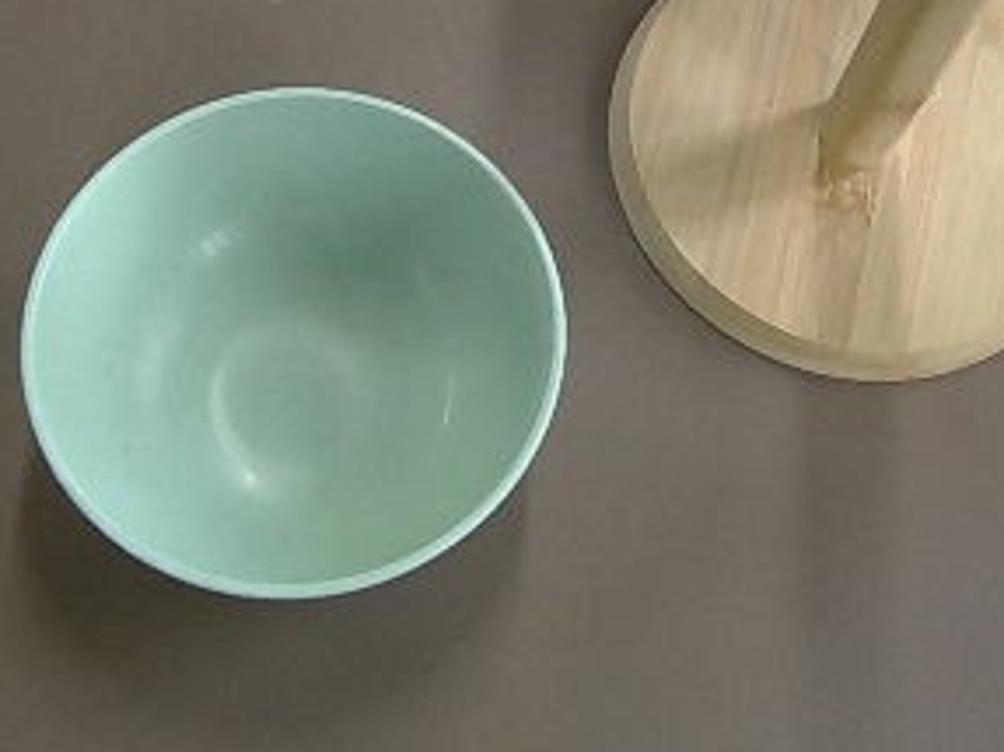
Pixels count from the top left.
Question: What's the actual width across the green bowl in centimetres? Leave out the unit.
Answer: 13.3

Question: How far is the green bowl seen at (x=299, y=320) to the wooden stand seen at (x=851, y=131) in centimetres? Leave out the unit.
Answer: 16.6

